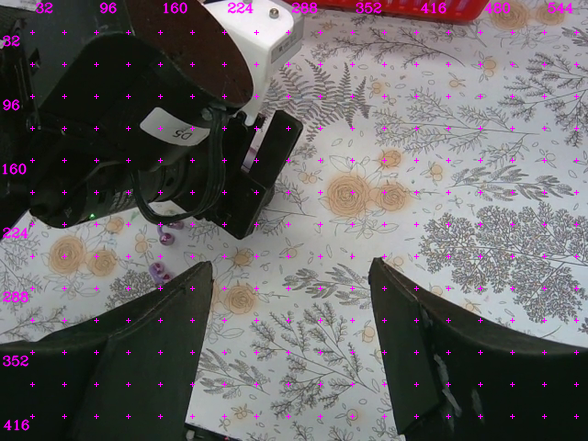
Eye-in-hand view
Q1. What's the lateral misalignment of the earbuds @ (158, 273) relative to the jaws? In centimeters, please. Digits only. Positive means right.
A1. -13.0

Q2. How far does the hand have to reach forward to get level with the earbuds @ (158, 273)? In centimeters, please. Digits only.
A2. 10.5

